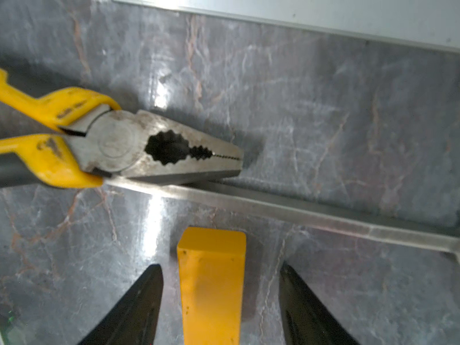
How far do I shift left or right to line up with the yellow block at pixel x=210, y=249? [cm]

left: 0.3 centimetres

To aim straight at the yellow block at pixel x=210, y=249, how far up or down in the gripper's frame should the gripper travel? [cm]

up: 2.3 centimetres

